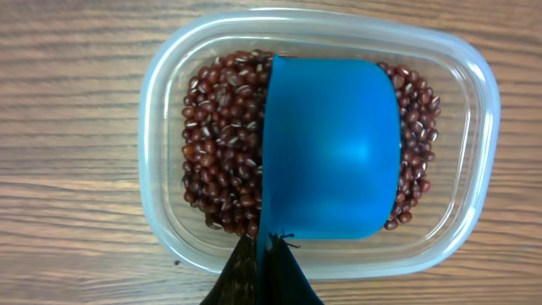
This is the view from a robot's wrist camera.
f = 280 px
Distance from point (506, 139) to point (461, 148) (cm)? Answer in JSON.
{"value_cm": 3.6}

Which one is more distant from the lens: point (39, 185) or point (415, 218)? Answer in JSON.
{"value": "point (415, 218)"}

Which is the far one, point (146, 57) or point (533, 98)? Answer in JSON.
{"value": "point (533, 98)"}

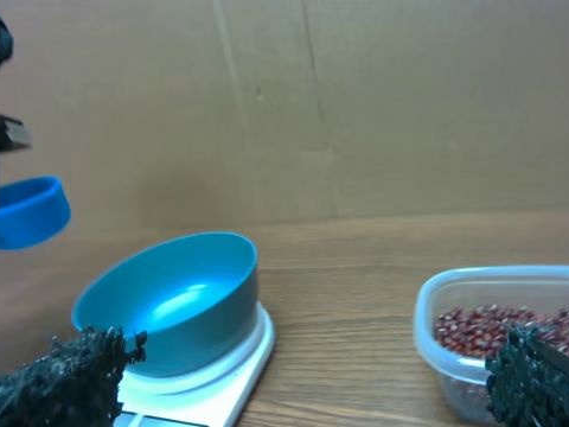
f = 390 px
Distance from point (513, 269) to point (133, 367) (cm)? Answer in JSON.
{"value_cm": 32.7}

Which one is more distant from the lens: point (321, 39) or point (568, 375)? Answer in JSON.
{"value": "point (321, 39)"}

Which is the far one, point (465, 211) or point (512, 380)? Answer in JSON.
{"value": "point (465, 211)"}

